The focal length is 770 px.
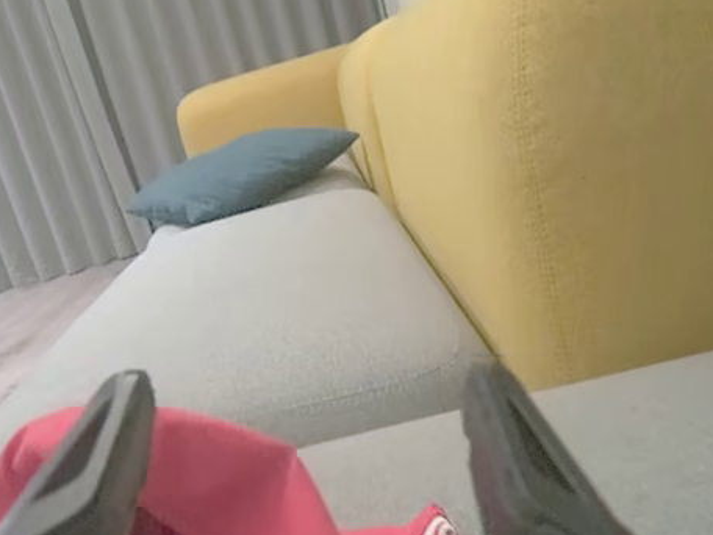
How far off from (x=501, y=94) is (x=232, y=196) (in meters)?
1.209

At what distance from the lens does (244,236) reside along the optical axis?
1363 millimetres

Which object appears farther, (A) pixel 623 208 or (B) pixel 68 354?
(B) pixel 68 354

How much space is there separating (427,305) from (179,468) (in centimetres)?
58.3

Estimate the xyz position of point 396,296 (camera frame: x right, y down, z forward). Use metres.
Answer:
(0.042, 0.032, 0.841)

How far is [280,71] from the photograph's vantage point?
2.950m

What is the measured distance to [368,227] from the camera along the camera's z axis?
1.227m

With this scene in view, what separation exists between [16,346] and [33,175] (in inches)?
55.66

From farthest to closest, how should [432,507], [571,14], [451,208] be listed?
[451,208] > [571,14] > [432,507]

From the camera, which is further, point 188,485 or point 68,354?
point 68,354

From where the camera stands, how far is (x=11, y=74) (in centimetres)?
364.9

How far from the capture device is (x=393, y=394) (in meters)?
0.662

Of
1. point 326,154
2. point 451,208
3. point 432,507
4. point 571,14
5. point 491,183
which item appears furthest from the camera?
point 326,154

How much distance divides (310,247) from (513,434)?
1.055m

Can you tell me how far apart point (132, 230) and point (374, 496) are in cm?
363.6

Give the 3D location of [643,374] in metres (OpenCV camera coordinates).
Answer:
(0.181, 0.069, 0.499)

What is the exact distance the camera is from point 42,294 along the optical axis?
11.472ft

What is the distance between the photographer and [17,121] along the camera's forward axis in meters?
3.694

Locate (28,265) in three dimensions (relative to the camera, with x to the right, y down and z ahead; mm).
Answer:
(-1681, -15, 3844)

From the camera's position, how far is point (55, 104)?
3.687 metres

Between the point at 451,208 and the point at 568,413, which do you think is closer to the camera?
the point at 568,413

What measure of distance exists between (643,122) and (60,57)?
11.798 feet

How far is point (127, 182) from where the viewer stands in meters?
3.774
